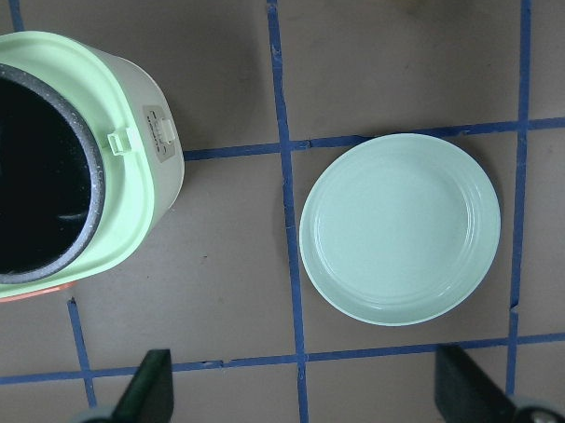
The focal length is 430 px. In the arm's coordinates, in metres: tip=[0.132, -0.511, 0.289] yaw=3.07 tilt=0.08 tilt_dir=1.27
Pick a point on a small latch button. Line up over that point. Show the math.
Small latch button: at (119, 140)
Where the gripper would land: (285, 208)
Error right in the image ≈ -0.103 m
Error up in the image ≈ 0.079 m
Image right, in the arm's axes = (cos(yaw), sin(yaw)) = (cos(3.07), sin(3.07)) = (-0.997, 0.072)
Image up, in the arm's axes = (-sin(yaw), cos(yaw)) = (-0.072, -0.997)
Move = error right × image right + error up × image up = -0.103 × (-0.997, 0.072) + 0.079 × (-0.072, -0.997) = (0.097, -0.086) m
New position = tip + move = (0.132, -0.511) + (0.097, -0.086) = (0.229, -0.597) m
Length of the move = √(0.097² + (-0.086)²) = 0.130 m
Lined up to begin with (within 0.02 m)? 0.130 ≥ 0.02, so no
